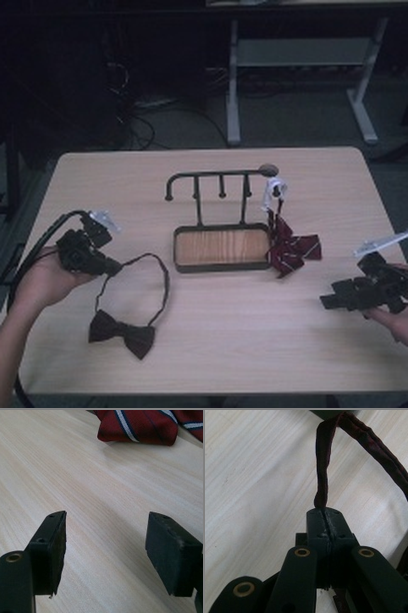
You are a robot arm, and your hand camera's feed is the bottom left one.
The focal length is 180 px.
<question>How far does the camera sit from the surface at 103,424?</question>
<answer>I'd say 152 mm.</answer>
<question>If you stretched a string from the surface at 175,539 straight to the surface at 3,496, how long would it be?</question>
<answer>The distance is about 184 mm.</answer>
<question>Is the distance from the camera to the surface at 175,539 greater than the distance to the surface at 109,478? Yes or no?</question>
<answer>no</answer>
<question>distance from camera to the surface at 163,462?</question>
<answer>Estimated at 157 mm.</answer>
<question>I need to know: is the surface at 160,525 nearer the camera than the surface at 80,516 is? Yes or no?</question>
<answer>yes</answer>
